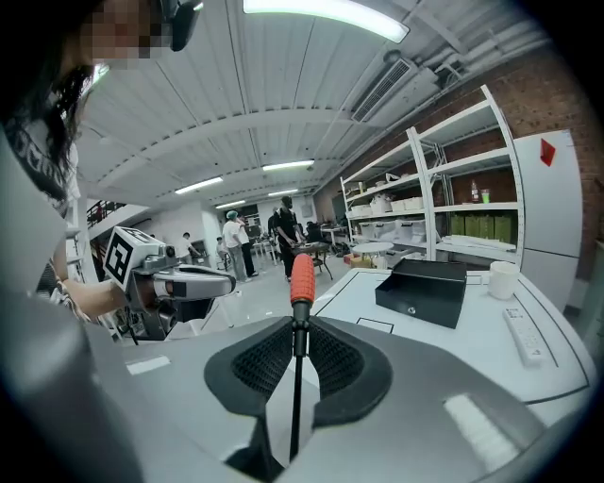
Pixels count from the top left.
Is the surface at 426,208 more in the foreground than the surface at 210,149?
yes
What depth does the camera see the surface at 303,191 at? Give it in meters. Leave out the unit.
5.65
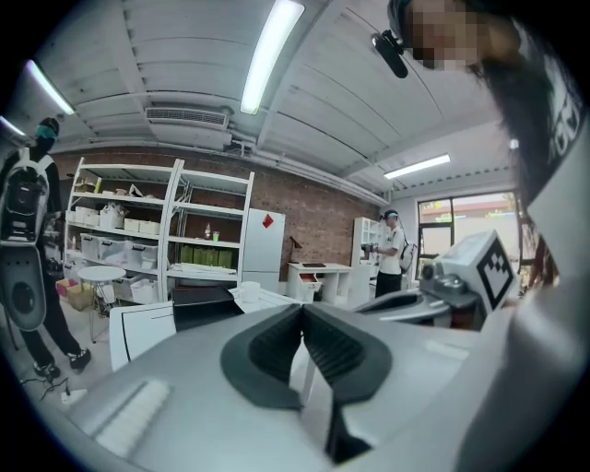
Is the surface at 358,247 more in the foreground than the surface at 418,293?
no
What depth does the camera see the surface at 252,234 at? Give it in meters. Leave out the unit.
1.85
